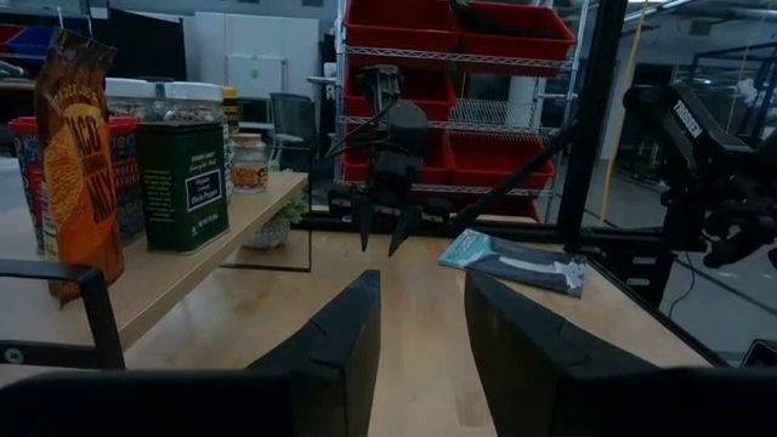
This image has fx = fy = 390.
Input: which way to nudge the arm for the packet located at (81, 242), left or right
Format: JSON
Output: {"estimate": "left"}
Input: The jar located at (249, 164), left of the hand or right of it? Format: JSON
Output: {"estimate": "left"}
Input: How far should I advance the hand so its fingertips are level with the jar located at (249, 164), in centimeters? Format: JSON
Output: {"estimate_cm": 30}
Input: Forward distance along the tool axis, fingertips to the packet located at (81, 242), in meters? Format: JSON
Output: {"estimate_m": 0.08}
